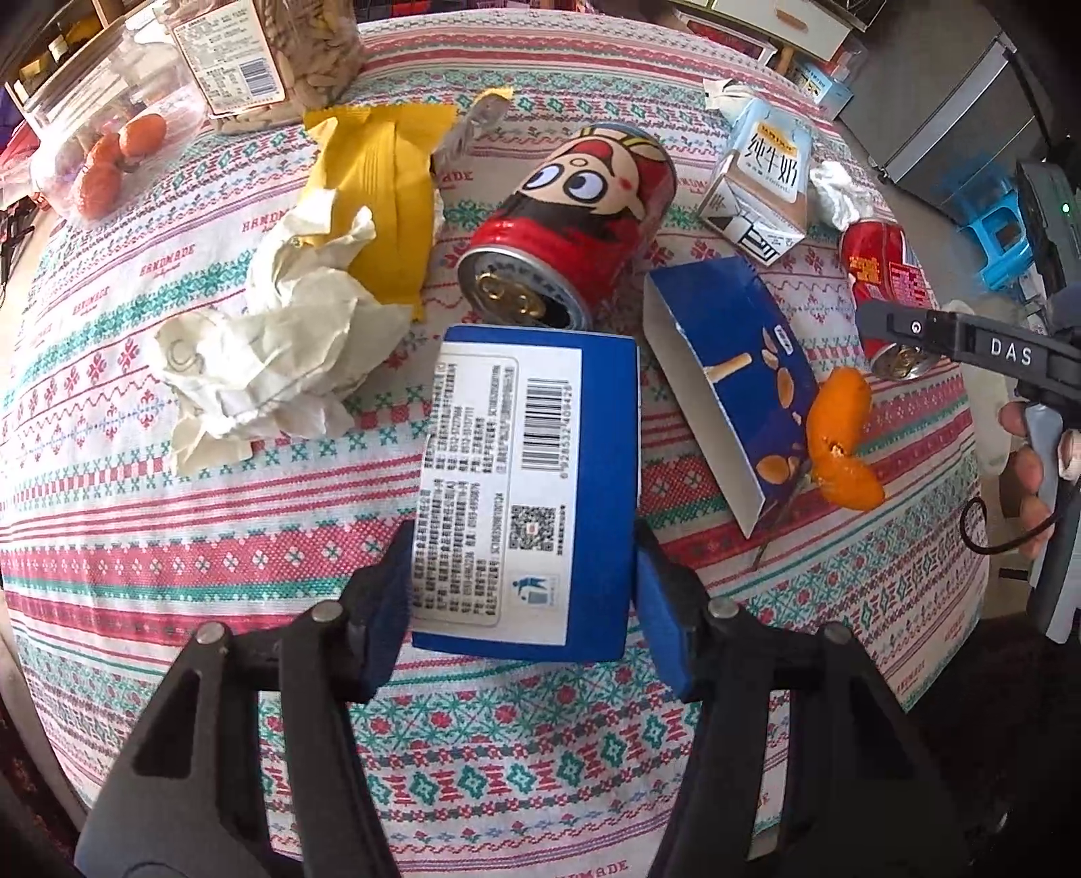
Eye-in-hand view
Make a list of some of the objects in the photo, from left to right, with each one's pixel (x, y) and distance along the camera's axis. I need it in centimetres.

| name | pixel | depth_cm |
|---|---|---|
| crumpled white paper | [310, 333] | 9.3 |
| yellow wrapper | [376, 158] | 13.3 |
| red cartoon can | [557, 249] | 10.6 |
| blue cardboard piece | [737, 371] | 13.3 |
| orange peel | [836, 419] | 11.0 |

